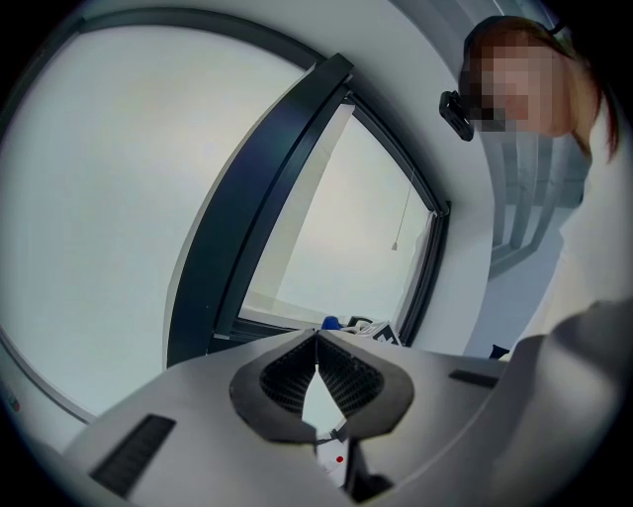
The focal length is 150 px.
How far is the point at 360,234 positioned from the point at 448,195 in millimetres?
713

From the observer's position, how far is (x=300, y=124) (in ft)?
0.799

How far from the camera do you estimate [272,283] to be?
37.5 cm

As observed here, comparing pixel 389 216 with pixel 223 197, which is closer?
pixel 223 197

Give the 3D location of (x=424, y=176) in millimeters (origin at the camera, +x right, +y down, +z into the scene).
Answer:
(499, -357, 537)

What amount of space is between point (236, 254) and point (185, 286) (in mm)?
99

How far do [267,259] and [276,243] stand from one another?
0.047 m

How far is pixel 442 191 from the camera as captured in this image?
668 millimetres

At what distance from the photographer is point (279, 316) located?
1.298 feet

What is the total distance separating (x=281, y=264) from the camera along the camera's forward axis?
0.380 meters

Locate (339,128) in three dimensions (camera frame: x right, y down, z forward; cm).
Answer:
(8.4, -41.8, 39.8)

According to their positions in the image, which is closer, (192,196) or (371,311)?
(192,196)

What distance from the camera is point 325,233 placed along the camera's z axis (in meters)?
0.429

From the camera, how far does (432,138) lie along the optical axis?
0.421 metres

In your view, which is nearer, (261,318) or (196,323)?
(196,323)

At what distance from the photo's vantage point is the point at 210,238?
0.204 metres

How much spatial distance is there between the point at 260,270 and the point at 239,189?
0.201 m

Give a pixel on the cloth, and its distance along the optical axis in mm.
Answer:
[332,324], 395 mm
